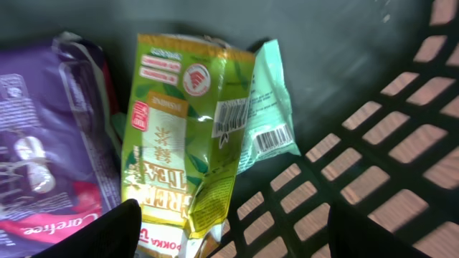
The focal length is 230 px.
<question>How far forward must the end effector still travel before its fingertips draw level with the teal packet near (268,136)?
Options: 0.05 metres | 0.08 metres</question>
<answer>0.08 metres</answer>
<question>In this picture, the purple pack is left of the gripper or right?
Options: right | left</question>
<answer>left</answer>
<question>How far laterally do the gripper fingers have to travel to be aligned with the teal packet near (268,136)?
Options: right by 0.03 metres | left by 0.03 metres</question>
<answer>right by 0.03 metres</answer>
<question>Project the fingertip-to-green packet near (187,119) vector onto the approach axis: how long is it?
Options: 0.06 metres | 0.04 metres | 0.02 metres</question>
<answer>0.04 metres</answer>
